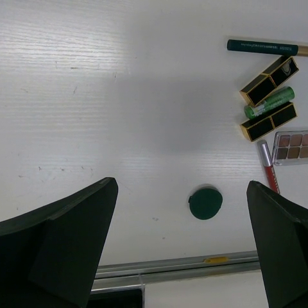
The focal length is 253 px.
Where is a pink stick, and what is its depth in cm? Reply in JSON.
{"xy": [268, 168], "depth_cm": 38.6}
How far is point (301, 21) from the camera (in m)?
0.318
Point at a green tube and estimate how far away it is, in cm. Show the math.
Pixel: (269, 103)
Opposite edges: (245, 114), (293, 90)
Span in the image = √((293 - 245)² + (114 - 90)²) = 54 px
Real span ≈ 7.1 cm
Depth = focal length × real span / span in the image = 253 × 7.1 / 54 = 33.3 cm
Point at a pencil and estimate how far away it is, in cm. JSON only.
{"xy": [274, 47], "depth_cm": 31.3}
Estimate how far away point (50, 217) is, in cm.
8.3
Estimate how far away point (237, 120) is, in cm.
35.2
